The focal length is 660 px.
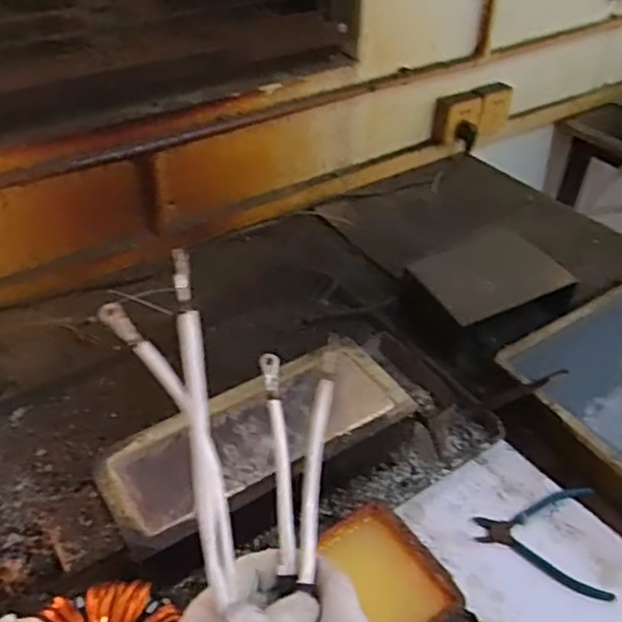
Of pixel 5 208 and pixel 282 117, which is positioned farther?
pixel 282 117

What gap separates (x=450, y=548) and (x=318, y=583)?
0.34m

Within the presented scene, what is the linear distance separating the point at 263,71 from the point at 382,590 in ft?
2.72

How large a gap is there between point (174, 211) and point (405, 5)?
544mm

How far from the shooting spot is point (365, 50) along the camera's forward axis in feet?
3.83

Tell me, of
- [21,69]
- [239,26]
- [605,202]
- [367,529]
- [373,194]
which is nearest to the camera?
[367,529]

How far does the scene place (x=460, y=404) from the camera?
84.4 cm

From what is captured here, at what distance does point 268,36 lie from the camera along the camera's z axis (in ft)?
3.48

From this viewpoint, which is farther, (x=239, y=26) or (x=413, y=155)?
(x=413, y=155)

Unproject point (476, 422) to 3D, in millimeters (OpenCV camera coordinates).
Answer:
(208, 140, 831)

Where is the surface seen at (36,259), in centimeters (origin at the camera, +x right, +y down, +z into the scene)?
(-44.0, -8.3, 106.1)

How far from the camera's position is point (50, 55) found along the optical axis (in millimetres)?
897

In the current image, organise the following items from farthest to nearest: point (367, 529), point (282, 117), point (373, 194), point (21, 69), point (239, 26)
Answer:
1. point (373, 194)
2. point (282, 117)
3. point (239, 26)
4. point (21, 69)
5. point (367, 529)

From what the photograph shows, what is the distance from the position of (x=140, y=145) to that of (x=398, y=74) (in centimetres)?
51.3

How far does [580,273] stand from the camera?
108.2cm

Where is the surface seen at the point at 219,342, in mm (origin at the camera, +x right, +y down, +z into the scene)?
(-127, 43, 918)

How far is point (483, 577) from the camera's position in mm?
682

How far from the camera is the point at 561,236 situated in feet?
3.90

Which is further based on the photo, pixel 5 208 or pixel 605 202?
pixel 605 202

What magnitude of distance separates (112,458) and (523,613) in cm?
44.8

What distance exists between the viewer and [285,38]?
3.537ft

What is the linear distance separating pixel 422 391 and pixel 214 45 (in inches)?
24.29

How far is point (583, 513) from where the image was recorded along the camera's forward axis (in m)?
0.75
